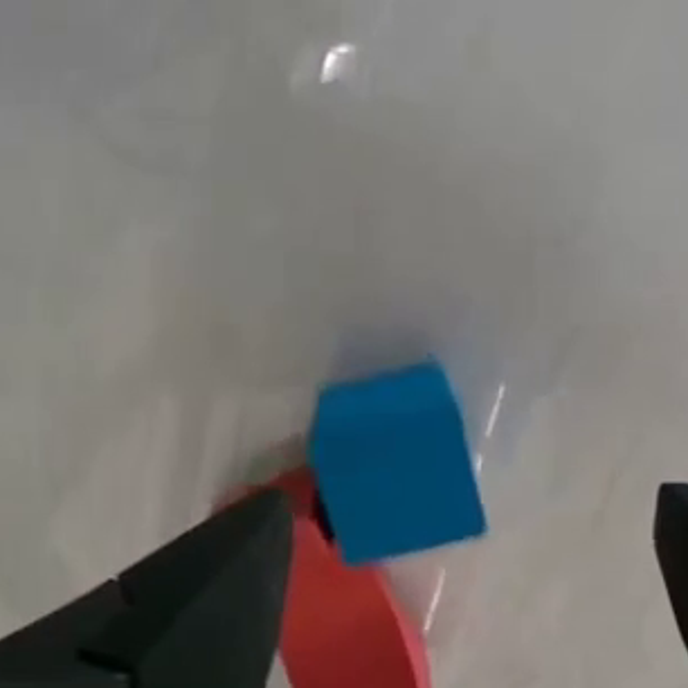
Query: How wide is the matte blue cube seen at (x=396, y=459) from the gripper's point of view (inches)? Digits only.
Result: 1.1
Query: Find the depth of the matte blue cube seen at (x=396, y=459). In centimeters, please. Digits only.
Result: 13.7
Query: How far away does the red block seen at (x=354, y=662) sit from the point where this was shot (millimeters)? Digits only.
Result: 158
